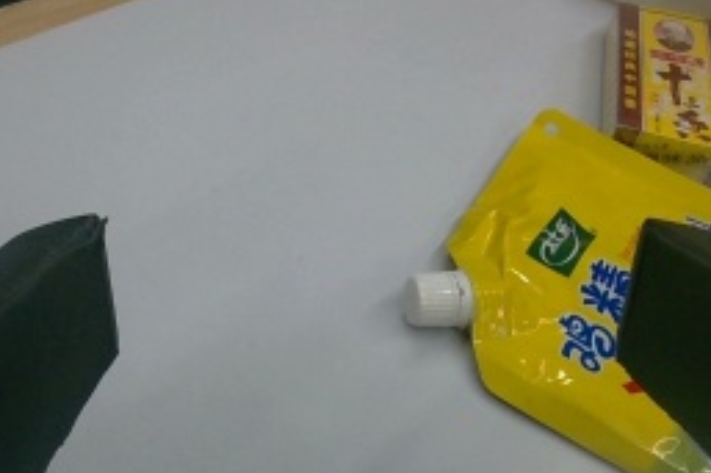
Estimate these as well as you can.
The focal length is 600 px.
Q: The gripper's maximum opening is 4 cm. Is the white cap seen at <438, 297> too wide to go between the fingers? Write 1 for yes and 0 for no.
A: 0
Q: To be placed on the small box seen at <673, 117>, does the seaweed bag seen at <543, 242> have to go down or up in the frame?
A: up
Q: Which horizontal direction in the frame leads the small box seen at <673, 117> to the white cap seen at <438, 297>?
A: left
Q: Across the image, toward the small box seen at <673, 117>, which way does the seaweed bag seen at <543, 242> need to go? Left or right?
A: right
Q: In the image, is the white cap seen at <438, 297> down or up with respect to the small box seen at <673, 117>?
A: down
